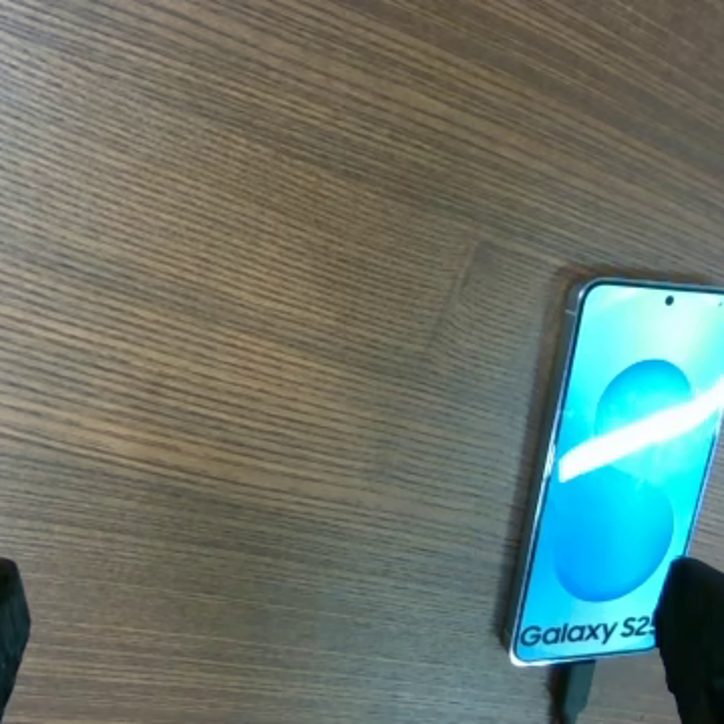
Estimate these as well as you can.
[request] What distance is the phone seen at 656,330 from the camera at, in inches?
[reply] 8.7 inches
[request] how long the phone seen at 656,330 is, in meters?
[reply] 0.145 meters
